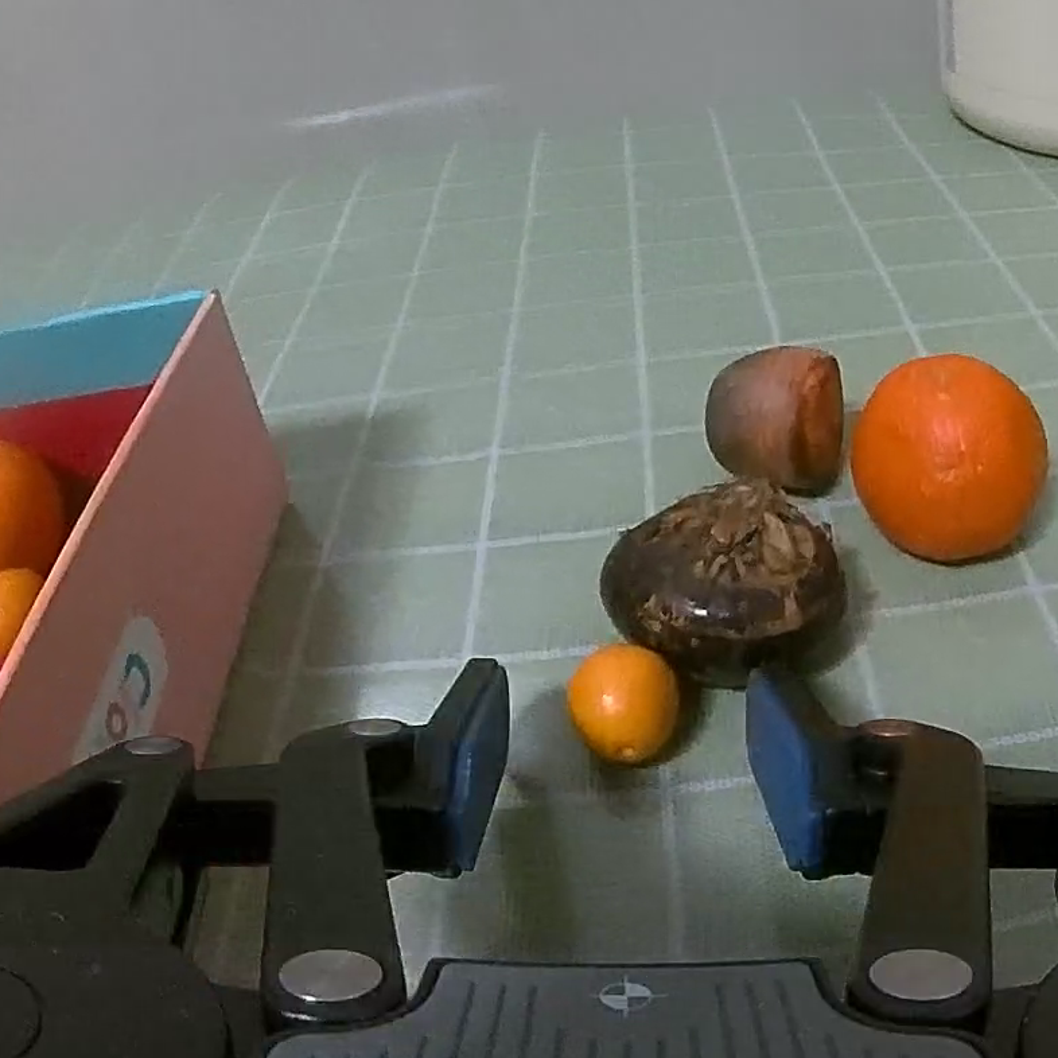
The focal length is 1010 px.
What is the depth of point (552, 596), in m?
0.200
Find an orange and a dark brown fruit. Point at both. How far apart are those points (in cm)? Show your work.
Orange: pixel (945, 439), depth ≈ 17.6 cm
Dark brown fruit: pixel (728, 579), depth ≈ 16.5 cm
Difference in the image plane ≈ 4.7 cm
Depth difference = 17.6 - 16.5 = 1.1 cm
Straight-line distance = sqrt(difference in the image plane^2 + depth difference^2) = sqrt(4.7^2 + 1.1^2) = 4.8 cm
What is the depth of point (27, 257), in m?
0.425
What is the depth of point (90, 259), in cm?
40.2
